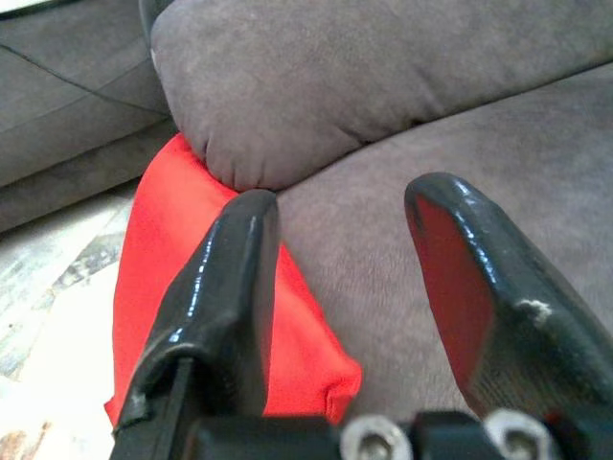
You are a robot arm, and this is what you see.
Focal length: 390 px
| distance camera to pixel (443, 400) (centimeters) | 22.9 |
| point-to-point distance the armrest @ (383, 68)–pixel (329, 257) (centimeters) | 19.5 |
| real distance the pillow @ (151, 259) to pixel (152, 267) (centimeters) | 1.0 |
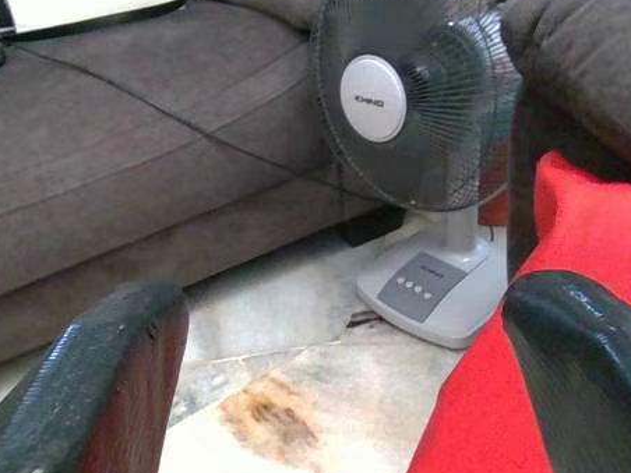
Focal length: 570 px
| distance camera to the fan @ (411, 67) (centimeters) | 62.9 |
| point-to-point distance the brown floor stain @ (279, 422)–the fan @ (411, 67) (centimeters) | 49.1 |
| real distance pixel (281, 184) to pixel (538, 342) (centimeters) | 80.5 |
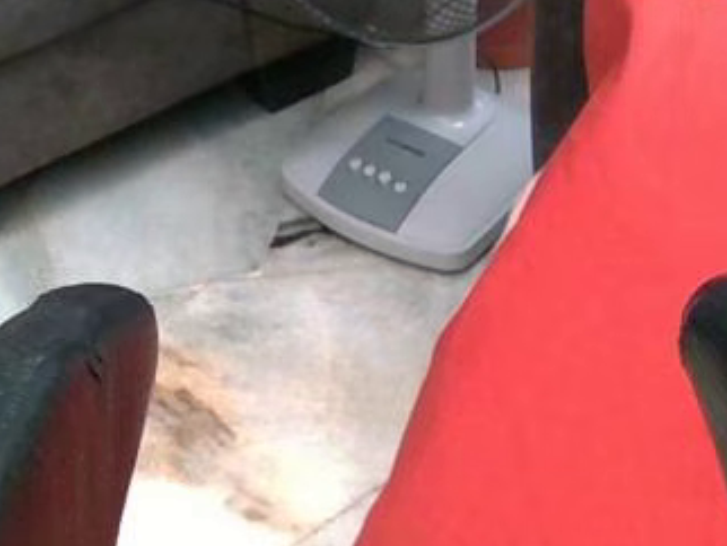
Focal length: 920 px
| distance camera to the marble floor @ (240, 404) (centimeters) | 75.6 |
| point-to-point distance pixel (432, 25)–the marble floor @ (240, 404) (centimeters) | 33.9 |
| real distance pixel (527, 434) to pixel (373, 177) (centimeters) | 50.4 |
